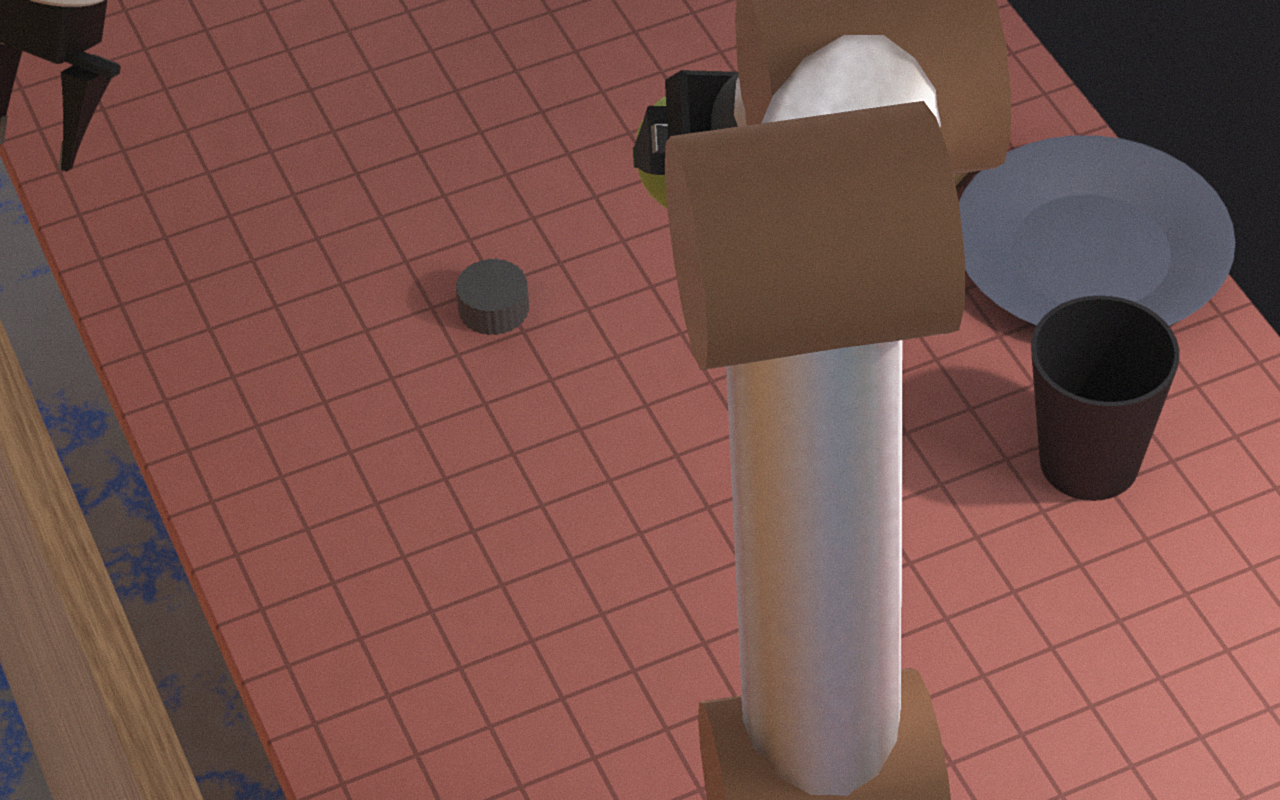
Looking at the cap, how wide is it? [cm] A rough figure will do. Write numbers in words. Five centimetres.
Guess the length of the cup. [cm] A rough figure will do. Write numbers in words. Twelve centimetres.
the depth at the plate? [cm] A rough figure will do. Write numbers in words. One hundred ninety-one centimetres.
To pick up the cup, how wide is it across? [cm] A rough figure will do. Write numbers in words. Eight centimetres.
